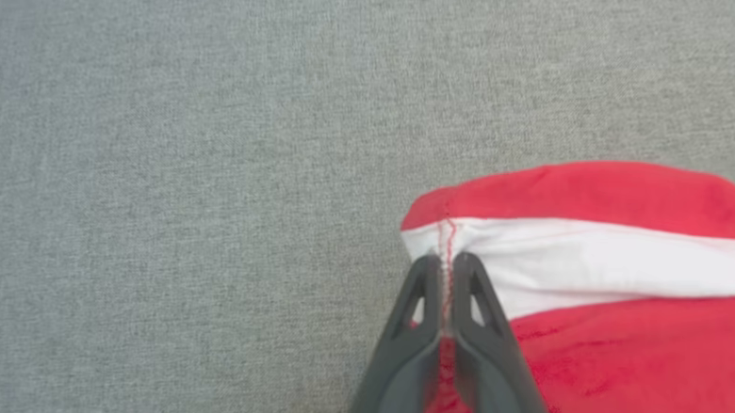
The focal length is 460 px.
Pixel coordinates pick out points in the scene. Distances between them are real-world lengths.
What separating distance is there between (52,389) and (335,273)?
11.6 centimetres

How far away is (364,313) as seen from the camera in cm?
17.0

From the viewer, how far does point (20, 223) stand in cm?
20.6

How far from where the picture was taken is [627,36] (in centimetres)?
19.4

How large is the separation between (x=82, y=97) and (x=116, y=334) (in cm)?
10.9

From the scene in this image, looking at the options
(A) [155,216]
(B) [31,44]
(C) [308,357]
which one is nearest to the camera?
(C) [308,357]

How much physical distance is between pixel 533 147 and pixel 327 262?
0.09m

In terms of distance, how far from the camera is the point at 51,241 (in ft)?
0.66

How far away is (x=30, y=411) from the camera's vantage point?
180mm

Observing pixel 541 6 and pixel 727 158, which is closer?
pixel 727 158

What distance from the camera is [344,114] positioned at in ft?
0.65

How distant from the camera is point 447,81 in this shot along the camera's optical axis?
7.76 inches

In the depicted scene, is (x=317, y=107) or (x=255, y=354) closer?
(x=255, y=354)

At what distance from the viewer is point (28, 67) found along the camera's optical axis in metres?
0.23

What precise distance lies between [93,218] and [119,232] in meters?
0.01

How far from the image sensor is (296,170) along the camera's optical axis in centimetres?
19.3

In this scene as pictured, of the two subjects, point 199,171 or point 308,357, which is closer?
point 308,357

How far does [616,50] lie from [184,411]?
22.6cm

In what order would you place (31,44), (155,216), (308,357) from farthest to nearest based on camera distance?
(31,44) → (155,216) → (308,357)

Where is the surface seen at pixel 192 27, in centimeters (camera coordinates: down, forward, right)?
(-8.1, 22.7, -7.8)

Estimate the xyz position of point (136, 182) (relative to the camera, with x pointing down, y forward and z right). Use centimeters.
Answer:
(-0.9, 20.2, -9.4)

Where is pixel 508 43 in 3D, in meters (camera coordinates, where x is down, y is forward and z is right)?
(-0.071, 0.200, 0.062)

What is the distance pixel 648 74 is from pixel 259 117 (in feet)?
0.54
